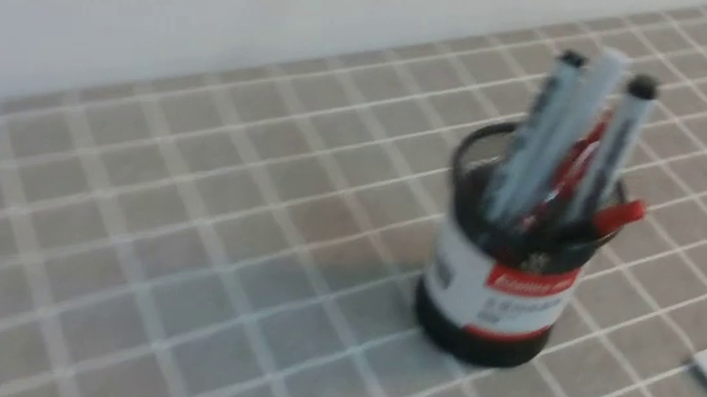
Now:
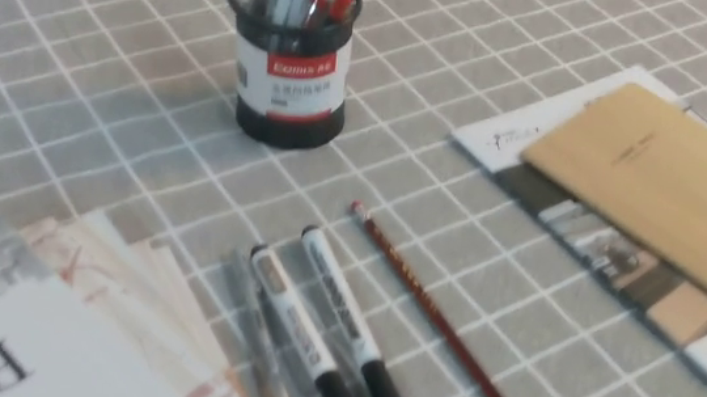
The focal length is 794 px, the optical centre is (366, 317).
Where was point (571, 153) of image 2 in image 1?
out of view
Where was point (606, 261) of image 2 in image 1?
out of view
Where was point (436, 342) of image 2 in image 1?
out of view
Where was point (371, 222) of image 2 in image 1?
out of view
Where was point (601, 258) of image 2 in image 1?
out of view
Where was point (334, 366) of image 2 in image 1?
out of view
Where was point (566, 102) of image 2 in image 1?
out of view
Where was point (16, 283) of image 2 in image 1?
out of view
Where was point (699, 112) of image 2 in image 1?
out of view
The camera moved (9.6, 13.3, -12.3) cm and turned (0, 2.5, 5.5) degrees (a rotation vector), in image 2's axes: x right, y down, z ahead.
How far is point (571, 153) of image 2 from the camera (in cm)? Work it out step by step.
In image 1: out of view, so can't triangulate
Depth by eye: about 55.1 cm
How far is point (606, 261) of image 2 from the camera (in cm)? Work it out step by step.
In image 1: out of view, so can't triangulate
Depth by eye: about 48.7 cm
